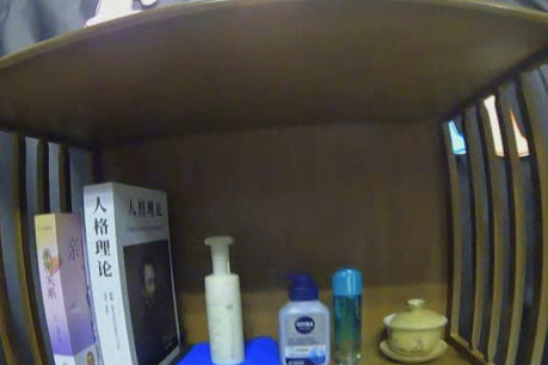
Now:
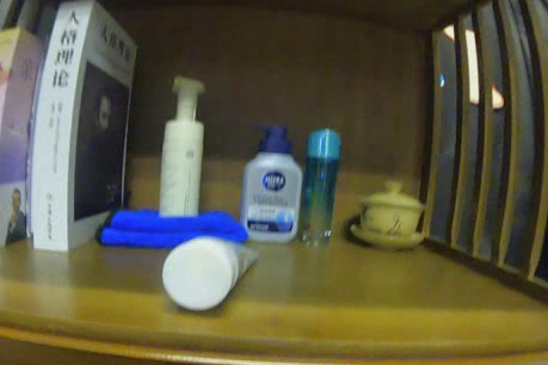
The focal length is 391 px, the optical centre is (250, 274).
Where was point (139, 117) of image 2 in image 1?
[181, 260]
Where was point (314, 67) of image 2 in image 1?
[332, 187]
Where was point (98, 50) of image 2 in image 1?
[130, 228]
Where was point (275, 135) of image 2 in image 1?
[302, 283]
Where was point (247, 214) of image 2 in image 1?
[284, 353]
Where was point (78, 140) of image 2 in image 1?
[132, 315]
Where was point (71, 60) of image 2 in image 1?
[108, 250]
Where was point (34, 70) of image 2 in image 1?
[79, 248]
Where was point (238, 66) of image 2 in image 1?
[262, 196]
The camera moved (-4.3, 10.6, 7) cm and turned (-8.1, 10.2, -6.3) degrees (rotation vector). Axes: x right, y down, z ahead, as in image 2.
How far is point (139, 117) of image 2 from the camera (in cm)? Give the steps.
Same point in image 1: (181, 260)
Lens distortion: too large to triangulate
Depth by eye ~ 44.4 cm
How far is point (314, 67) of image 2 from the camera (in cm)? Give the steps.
Same point in image 1: (332, 187)
Lens distortion: too large to triangulate
Depth by eye ~ 43.4 cm
